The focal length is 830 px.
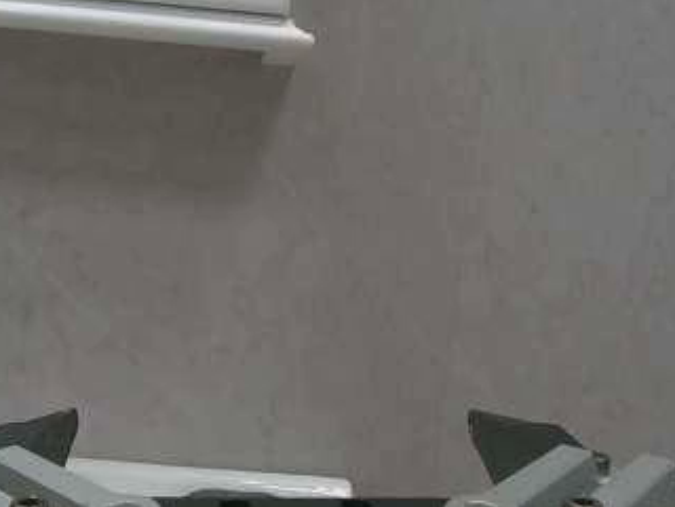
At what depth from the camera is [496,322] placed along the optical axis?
78.8 centimetres

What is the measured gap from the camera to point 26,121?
0.650 meters

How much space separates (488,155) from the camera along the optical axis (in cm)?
75.7

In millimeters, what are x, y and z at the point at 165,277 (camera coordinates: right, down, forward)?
(-150, 22, 704)

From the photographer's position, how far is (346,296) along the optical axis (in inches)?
29.61

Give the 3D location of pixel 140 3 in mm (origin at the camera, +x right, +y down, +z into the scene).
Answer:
(-140, -178, 567)

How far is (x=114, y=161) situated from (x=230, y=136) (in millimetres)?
101

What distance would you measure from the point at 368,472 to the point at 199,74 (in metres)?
0.400

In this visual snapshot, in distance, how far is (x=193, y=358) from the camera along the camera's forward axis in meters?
0.727

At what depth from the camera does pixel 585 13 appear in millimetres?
753

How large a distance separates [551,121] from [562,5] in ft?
0.333

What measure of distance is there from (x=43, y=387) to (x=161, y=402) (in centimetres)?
10.5

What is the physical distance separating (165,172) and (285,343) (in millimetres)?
190

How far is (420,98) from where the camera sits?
730mm

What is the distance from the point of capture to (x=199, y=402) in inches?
28.99

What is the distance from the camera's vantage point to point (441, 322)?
77.7 cm

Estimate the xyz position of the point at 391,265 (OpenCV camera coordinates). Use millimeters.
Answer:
(46, 11, 756)

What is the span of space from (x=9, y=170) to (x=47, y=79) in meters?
0.082
